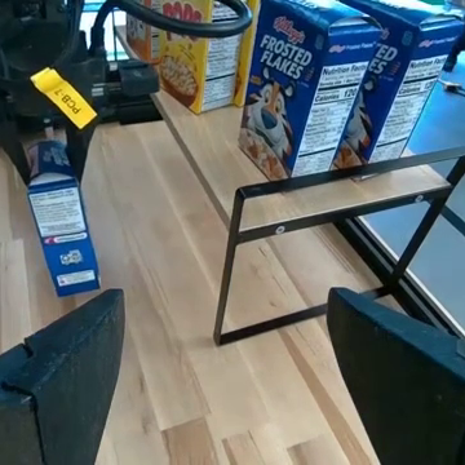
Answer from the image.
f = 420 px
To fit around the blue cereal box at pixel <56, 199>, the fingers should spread 3.8 cm.
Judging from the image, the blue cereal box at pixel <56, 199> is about 14.2 cm long.
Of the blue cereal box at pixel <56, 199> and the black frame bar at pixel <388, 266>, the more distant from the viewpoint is the black frame bar.
